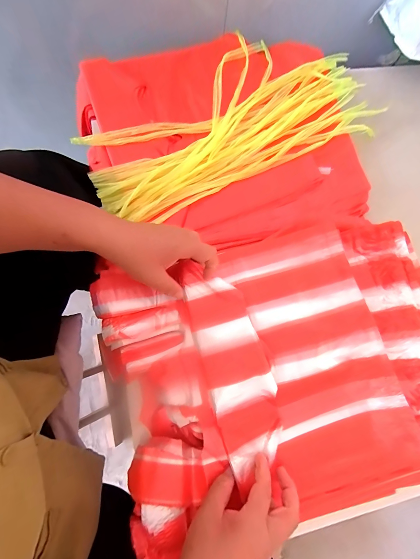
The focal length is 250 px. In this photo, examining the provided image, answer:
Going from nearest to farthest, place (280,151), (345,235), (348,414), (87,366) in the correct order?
1. (348,414)
2. (345,235)
3. (280,151)
4. (87,366)

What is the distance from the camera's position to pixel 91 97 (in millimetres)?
451

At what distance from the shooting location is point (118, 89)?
43.9 cm

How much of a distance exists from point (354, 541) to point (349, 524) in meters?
0.04

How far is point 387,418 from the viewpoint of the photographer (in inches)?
13.32

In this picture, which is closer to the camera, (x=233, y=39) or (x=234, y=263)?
(x=234, y=263)

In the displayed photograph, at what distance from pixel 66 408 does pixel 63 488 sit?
5.94 inches

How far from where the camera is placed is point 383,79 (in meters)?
0.57

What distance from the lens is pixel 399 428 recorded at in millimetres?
335

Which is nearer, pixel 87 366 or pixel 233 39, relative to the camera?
pixel 233 39

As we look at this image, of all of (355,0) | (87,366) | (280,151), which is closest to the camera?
(280,151)

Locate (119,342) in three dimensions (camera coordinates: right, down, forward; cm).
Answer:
(-12.3, 8.7, 34.6)

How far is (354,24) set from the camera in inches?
22.43

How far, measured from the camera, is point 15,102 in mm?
819

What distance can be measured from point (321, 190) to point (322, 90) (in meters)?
0.18

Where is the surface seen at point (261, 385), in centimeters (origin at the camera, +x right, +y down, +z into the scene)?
(6.6, 13.6, 32.3)

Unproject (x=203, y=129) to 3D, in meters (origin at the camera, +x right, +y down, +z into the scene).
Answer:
(-0.012, -0.272, 0.458)

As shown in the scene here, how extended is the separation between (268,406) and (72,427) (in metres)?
0.36

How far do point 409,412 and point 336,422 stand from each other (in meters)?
0.10

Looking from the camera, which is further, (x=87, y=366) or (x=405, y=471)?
(x=87, y=366)

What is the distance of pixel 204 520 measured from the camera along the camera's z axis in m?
0.28

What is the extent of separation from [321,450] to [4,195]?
489 mm

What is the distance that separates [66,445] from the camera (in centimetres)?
35.6
